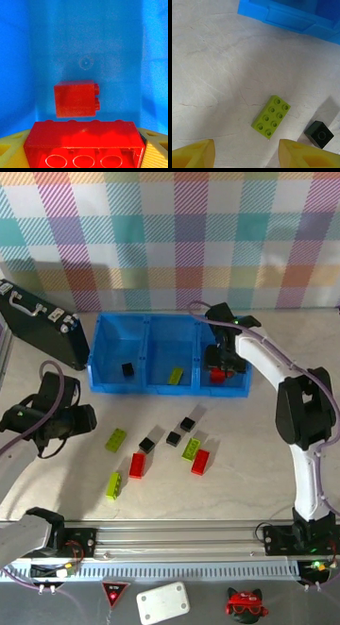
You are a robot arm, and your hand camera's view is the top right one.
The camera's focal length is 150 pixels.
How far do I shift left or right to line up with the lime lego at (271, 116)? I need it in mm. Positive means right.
40

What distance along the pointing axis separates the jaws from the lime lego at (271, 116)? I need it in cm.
12.2

